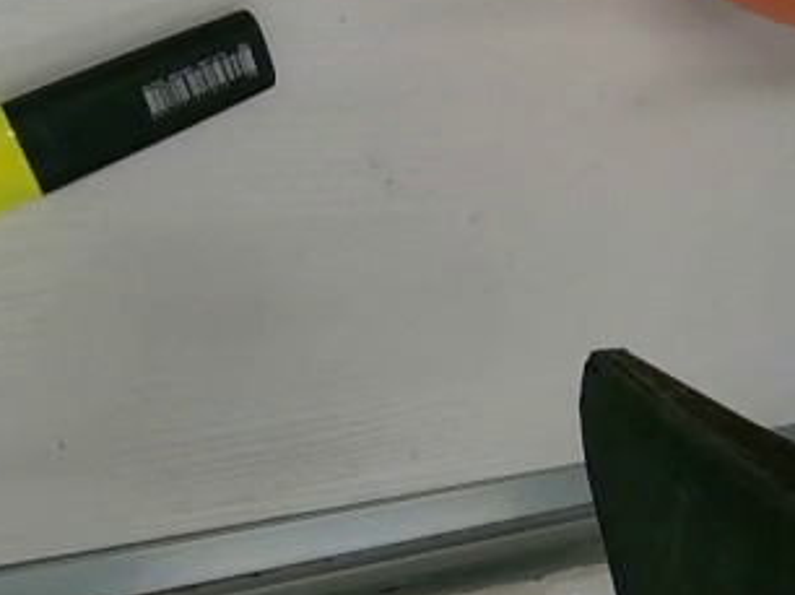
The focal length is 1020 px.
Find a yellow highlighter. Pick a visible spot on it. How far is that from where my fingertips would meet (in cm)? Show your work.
Where the fingertips would meet: at (269, 363), depth ≈ 14.9 cm
Yellow highlighter: at (19, 151), depth ≈ 26.4 cm
Forward = object depth − fingertip depth = 26.4 − 14.9 = 11.5 cm
Right of the fingertips ≈ -6.9 cm
Down from the fingertips ≈ -4.2 cm
Distance = √(forward² + right² + down²) = √(11.5² + (-6.9)² + (-4.2)²) = 14.1 cm
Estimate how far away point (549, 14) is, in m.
0.323
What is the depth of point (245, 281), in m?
0.318
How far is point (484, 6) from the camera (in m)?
0.314
